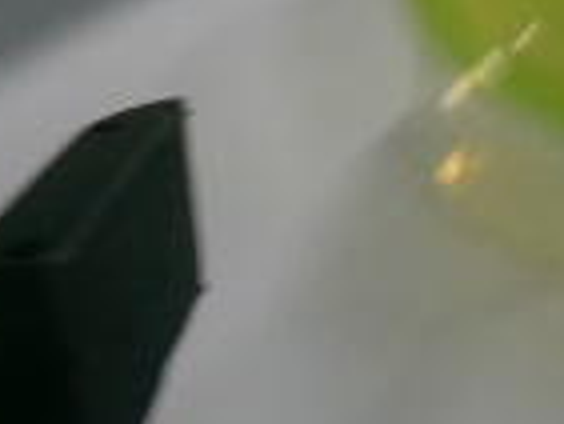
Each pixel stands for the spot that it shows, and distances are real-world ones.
Distance of the spot at pixel (466, 134) relative to the spot at pixel (414, 206)? Tell me briefly.
29 millimeters
What's the distance from my viewpoint to the spot at pixel (466, 134)? Answer in a sentence.
The camera is 223 millimeters from the spot at pixel (466, 134).
the depth at the spot at pixel (414, 206)? Tell me briefly.
About 209 millimeters.
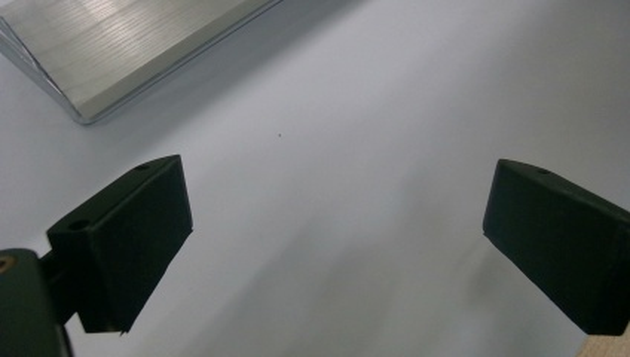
Distance of the spot at pixel (369, 30) relative to the spot at pixel (549, 182)? Tell me briefly.
165 millimeters
What's the distance from my viewpoint to the spot at pixel (369, 30)? Answer in a sentence.
The camera is 208 millimeters from the spot at pixel (369, 30).
the depth at the spot at pixel (549, 182)? Tell me briefly.
About 76 millimeters.
